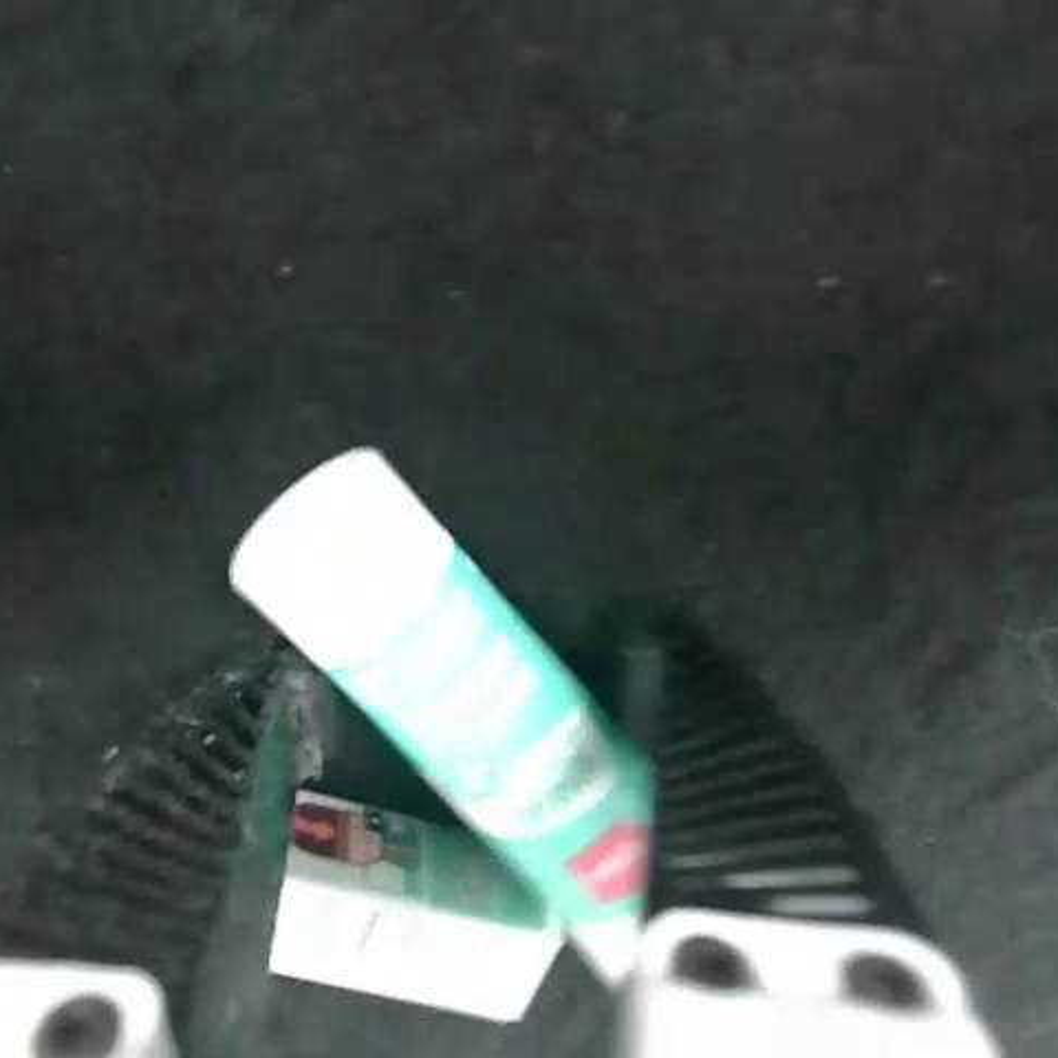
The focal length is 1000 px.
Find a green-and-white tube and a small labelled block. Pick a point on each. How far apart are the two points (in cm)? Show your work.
Green-and-white tube: pixel (391, 596), depth ≈ 11.4 cm
Small labelled block: pixel (391, 915), depth ≈ 12.4 cm
Gap across the image ≈ 4.0 cm
Depth gap = 12.4 - 11.4 = 1.0 cm
Total distance = sqrt(gap across the image^2 + depth gap^2) = sqrt(4.0^2 + 1.0^2) = 4.1 cm
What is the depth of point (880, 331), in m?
0.109
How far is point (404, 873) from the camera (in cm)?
12.6
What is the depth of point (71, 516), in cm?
11.6
